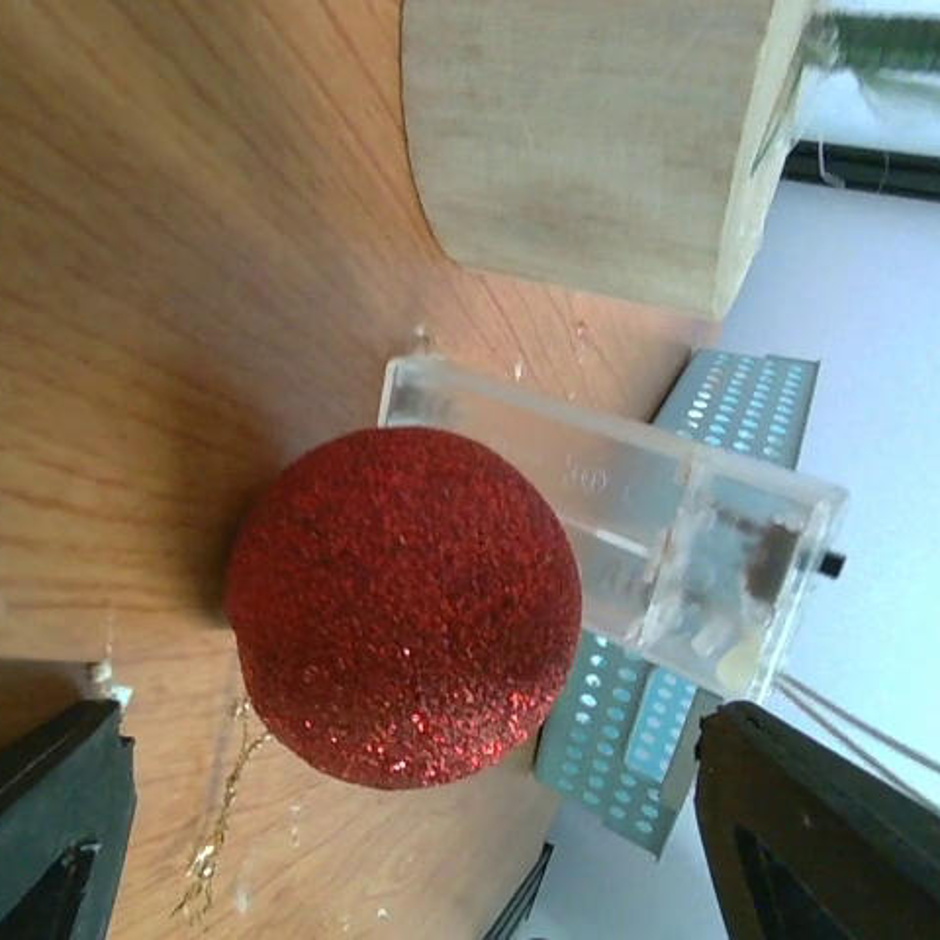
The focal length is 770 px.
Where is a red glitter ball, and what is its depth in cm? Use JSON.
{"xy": [406, 596], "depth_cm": 8.8}
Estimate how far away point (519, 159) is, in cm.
11.4
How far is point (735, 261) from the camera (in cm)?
12.9
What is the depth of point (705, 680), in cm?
11.0
